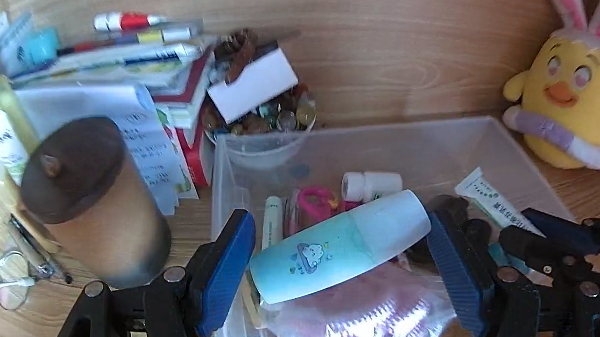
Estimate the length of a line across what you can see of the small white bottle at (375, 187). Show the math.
Actual span ≈ 5.4 cm
Edges: (341, 187), (403, 187)
Span in the image = 403 - 341 = 62 px
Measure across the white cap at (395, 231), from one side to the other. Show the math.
Actual span ≈ 2.2 cm
Edges: (379, 198), (404, 250)
Span in the image = √((404 - 379)² + (250 - 198)²) = 58 px
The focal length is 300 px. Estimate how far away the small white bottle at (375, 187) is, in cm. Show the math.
Distance from the camera = focal length × actual span / span in the image = 300 × 5.4 / 62 = 26.1 cm
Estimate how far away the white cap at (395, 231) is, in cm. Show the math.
Distance from the camera = focal length × actual span / span in the image = 300 × 2.2 / 58 = 11.4 cm
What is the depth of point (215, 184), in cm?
18.1
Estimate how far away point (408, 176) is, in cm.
29.9
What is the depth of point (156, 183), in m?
0.234
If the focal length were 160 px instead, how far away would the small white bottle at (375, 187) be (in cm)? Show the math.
Distance from the camera = focal length × actual span / span in the image = 160 × 5.4 / 62 = 13.9 cm
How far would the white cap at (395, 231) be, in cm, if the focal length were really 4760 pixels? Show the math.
Distance from the camera = focal length × actual span / span in the image = 4760 × 2.2 / 58 = 180.6 cm
